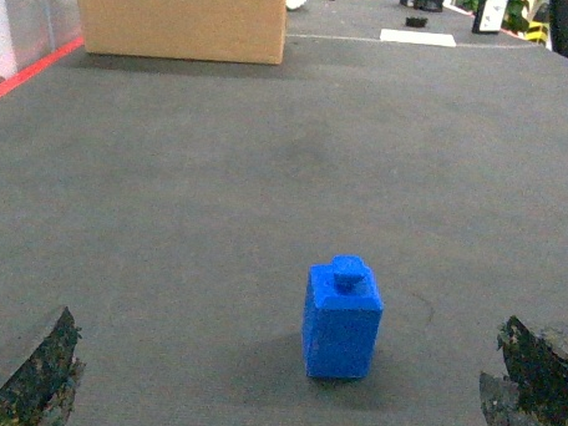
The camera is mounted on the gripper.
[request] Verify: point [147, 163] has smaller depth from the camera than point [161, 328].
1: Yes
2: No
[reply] 2
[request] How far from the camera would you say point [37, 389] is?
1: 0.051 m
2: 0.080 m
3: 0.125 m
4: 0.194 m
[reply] 2
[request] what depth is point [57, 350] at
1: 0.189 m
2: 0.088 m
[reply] 2
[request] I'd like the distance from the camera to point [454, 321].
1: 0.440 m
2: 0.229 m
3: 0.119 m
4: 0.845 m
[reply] 1
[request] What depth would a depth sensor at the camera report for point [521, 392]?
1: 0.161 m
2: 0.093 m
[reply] 2
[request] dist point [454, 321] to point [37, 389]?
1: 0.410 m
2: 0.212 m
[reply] 1
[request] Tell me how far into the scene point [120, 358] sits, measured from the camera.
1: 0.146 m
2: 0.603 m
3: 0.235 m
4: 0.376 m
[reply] 4
